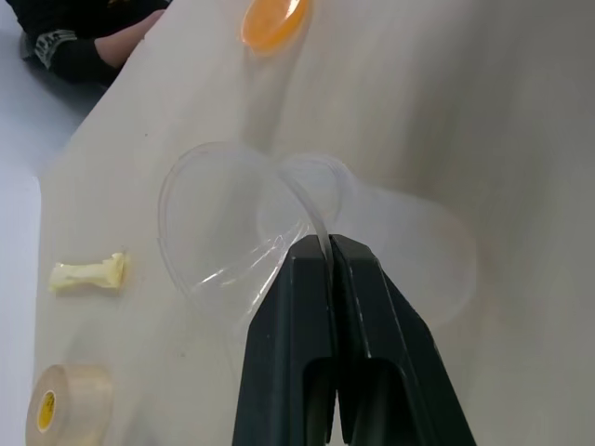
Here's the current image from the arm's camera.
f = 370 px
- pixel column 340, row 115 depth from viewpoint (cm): 30.5
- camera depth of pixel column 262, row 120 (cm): 35.0
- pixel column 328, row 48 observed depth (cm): 33.0
